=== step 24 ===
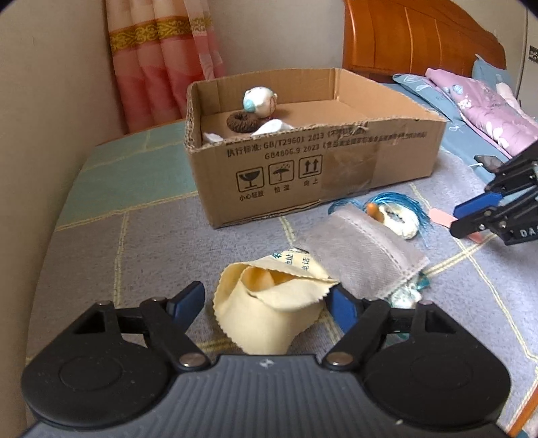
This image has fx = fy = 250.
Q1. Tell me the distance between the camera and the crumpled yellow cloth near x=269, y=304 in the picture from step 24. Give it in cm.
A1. around 11.4 cm

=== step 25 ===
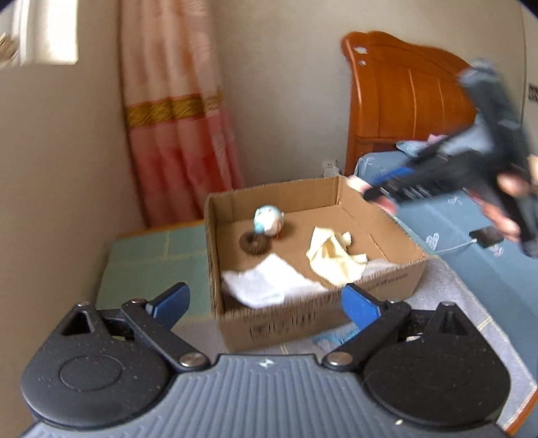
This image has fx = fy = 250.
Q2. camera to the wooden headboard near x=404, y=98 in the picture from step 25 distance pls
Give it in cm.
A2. around 99.8 cm

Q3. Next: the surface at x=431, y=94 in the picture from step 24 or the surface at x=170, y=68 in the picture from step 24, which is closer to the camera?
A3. the surface at x=170, y=68 in the picture from step 24

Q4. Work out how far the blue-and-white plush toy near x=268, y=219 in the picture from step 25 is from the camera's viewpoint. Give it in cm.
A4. around 37.7 cm

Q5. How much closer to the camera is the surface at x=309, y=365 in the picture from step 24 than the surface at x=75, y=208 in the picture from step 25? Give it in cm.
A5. 26.1 cm

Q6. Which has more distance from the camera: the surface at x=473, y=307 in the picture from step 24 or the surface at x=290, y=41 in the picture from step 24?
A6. the surface at x=290, y=41 in the picture from step 24

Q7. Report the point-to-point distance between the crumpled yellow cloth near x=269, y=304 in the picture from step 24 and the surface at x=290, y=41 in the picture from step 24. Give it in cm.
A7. around 119.6 cm

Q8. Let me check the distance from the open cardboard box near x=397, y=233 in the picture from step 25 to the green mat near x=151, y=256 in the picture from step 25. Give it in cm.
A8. around 38.4 cm

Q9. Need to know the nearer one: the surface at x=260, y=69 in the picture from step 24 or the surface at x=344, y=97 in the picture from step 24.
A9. the surface at x=344, y=97 in the picture from step 24

